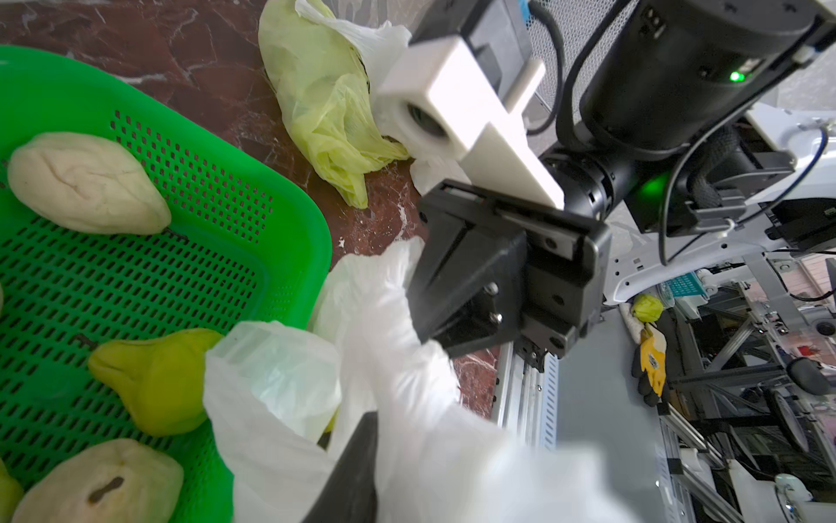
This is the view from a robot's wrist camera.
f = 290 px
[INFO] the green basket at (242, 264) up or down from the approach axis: Down
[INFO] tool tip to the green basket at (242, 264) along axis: 0.219 m
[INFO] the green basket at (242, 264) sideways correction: Left 0.188 m
